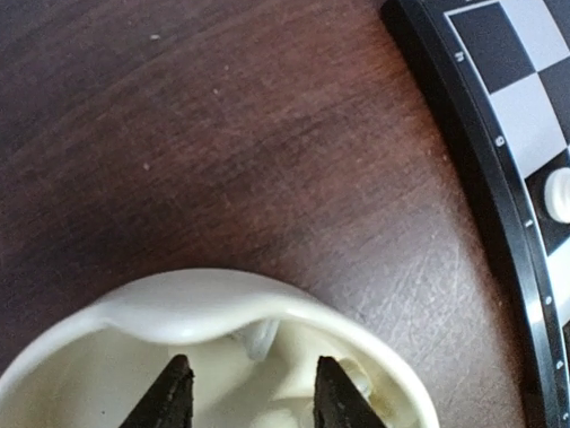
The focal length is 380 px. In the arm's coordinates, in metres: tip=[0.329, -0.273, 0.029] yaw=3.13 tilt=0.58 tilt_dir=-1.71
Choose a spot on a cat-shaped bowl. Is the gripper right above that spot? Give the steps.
Cat-shaped bowl: at (248, 374)
Going straight down, the gripper lands at: (251, 360)
Gap right in the picture ≈ -0.001 m
Gap up in the picture ≈ -0.005 m
Picture right, in the arm's axes = (cos(yaw), sin(yaw)) = (cos(3.13), sin(3.13)) = (-1.000, 0.012)
Picture up, in the arm's axes = (-sin(yaw), cos(yaw)) = (-0.012, -1.000)
Move = gap right × picture right + gap up × picture up = -0.001 × (-1.000, 0.012) + (-0.005) × (-0.012, -1.000) = (0.001, 0.005) m
Goal = tip + move = (0.329, -0.273) + (0.001, 0.005) = (0.330, -0.268) m
Length of the move = √(0.001² + 0.005²) = 0.005 m
Lined up (within 0.02 m)? 0.005 < 0.02, so yes
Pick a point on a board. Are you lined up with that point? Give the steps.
Board: at (500, 42)
Going straight down, the gripper lands at: (251, 360)
Gap right in the picture ≈ 0.092 m
Gap up in the picture ≈ 0.106 m
Picture right, in the arm's axes = (cos(yaw), sin(yaw)) = (cos(3.13), sin(3.13)) = (-1.000, 0.012)
Picture up, in the arm's axes = (-sin(yaw), cos(yaw)) = (-0.012, -1.000)
Move = gap right × picture right + gap up × picture up = 0.092 × (-1.000, 0.012) + 0.106 × (-0.012, -1.000) = (-0.093, -0.105) m
Goal = tip + move = (0.329, -0.273) + (-0.093, -0.105) = (0.236, -0.378) m
Length of the move = √((-0.093)² + (-0.105)²) = 0.140 m
Lined up (within 0.02 m)? 0.140 ≥ 0.02, so no
